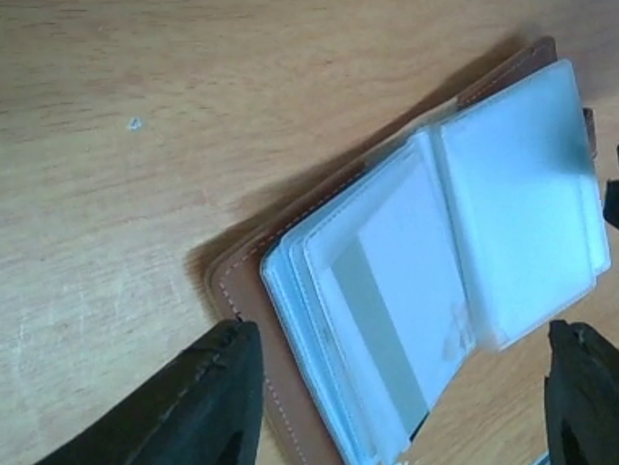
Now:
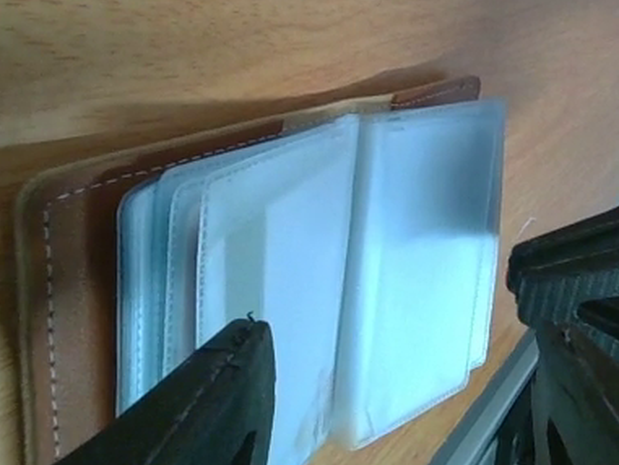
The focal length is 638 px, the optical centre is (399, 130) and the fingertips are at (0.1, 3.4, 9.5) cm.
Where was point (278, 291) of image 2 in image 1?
[390, 278]
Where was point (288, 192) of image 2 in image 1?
[373, 215]
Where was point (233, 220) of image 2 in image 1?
[332, 253]
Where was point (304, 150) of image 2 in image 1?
[380, 181]
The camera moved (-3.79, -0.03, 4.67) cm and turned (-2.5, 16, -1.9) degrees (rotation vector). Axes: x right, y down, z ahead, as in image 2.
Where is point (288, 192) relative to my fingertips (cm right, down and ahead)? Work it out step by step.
Match in image 1: (373, 215)
Lens distortion: small
Without the rotation = (373, 215) rotated by (2.5, -16, 1.9) degrees = (186, 186)
Disparity in x = 186 - 288 = -102 px
Pixels from centre = 186 - 399 = -213 px
Depth = (focal length * move right - pixels from centre * move ahead) / disparity = (638 * (-3.79) - (-213) * 4.67) / (-102) = (-2418.02 - (-994.71)) / (-102) = -1423.31 / (-102) = 14.0 cm
Right of the camera = (x - centre x) * depth / focal length = (288 - 399) * 14.0 / 638 = -2.4 cm
Down from the camera = (y - centre y) * depth / focal length = (192 - 130) * 14.0 / 638 = 1.4 cm
Offset = (right, down, depth) - fingertips = (-2.4, 1.4, 14.0) - (0.1, 3.4, 9.5) = (-2.5, -2.0, 4.5) cm
Would closing now pinch that exact spot? no
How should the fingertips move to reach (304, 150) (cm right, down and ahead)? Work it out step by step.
Match in image 1: (380, 181)
Lens distortion: small
Without the rotation = (380, 181) rotated by (2.5, -16, 1.9) degrees = (194, 151)
Disparity in x = 194 - 304 = -110 px
Pixels from centre = 194 - 399 = -205 px
Depth = (focal length * move right - pixels from centre * move ahead) / disparity = (638 * (-3.79) - (-205) * 4.67) / (-110) = (-2418.02 - (-957.35)) / (-110) = -1460.67 / (-110) = 13.3 cm
Right of the camera = (x - centre x) * depth / focal length = (304 - 399) * 13.3 / 638 = -2.0 cm
Down from the camera = (y - centre y) * depth / focal length = (150 - 130) * 13.3 / 638 = 0.4 cm
Offset = (right, down, depth) - fingertips = (-2.0, 0.4, 13.3) - (0.1, 3.4, 9.5) = (-2.1, -3.0, 3.8) cm
Would closing now pinch that exact spot? no
